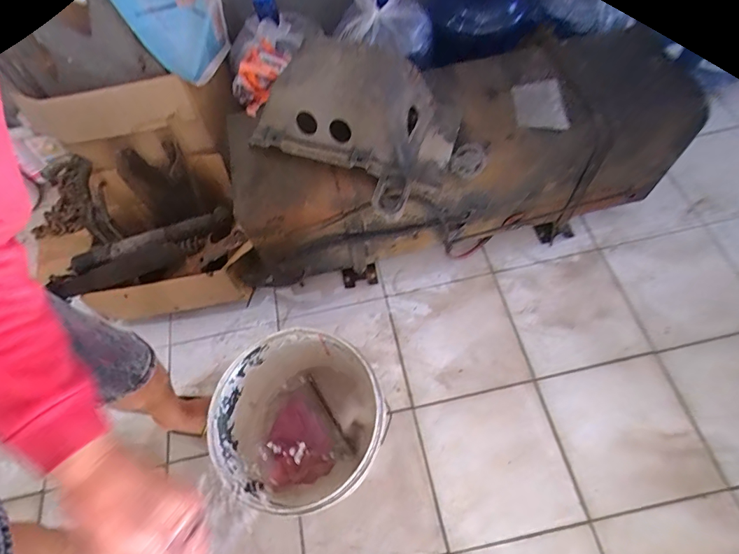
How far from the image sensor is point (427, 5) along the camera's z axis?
3.466ft

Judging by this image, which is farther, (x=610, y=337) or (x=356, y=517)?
(x=610, y=337)

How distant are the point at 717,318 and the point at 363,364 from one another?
3.081 ft

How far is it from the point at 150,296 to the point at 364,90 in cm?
74.6

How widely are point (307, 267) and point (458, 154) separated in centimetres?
44.0

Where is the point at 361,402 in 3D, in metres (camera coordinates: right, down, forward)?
(-0.016, 0.257, 0.854)

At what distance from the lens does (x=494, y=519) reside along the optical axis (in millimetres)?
870

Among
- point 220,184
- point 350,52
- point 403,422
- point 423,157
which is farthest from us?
point 220,184

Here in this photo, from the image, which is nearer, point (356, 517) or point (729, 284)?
point (356, 517)

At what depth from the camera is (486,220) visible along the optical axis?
3.370ft

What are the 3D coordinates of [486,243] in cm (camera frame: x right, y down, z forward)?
(31.6, -9.2, 113.1)

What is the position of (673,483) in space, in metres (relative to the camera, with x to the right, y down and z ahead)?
(0.638, 0.434, 0.874)

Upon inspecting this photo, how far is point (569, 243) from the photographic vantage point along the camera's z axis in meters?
1.171

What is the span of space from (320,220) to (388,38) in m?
0.506

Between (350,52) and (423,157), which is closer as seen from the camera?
(350,52)

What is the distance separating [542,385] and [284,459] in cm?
61.1

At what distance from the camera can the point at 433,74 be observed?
0.995 m

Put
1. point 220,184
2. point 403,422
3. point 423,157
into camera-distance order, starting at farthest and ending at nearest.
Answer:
point 220,184
point 403,422
point 423,157

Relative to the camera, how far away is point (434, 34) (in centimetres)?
108.7

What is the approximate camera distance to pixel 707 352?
1.015 meters

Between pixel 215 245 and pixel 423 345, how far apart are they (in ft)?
1.875

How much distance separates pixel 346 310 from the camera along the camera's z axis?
1.115 meters

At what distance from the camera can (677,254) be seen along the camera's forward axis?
3.673ft
